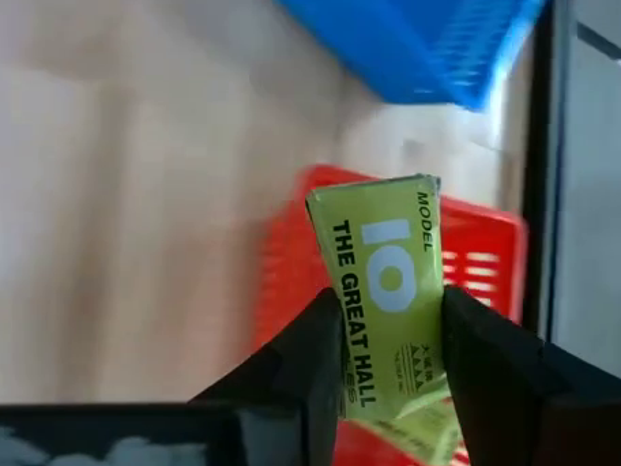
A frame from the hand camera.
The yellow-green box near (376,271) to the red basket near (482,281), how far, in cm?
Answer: ~13.0 cm
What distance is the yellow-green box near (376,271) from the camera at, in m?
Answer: ~0.093 m
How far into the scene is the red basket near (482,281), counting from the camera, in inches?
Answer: ~8.0 in
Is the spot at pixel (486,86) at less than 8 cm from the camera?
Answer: No
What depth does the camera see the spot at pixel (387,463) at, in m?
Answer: ~0.221 m
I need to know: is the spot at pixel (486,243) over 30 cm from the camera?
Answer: No
